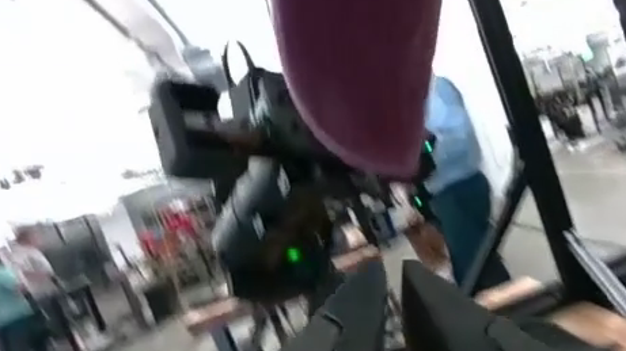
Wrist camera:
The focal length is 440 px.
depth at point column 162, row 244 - 526 centimeters
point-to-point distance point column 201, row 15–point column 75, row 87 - 162 centimeters
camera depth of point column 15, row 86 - 454 centimeters
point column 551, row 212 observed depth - 64 centimeters
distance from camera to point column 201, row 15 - 422 centimeters
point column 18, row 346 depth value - 473 centimeters
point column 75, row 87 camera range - 481 centimeters
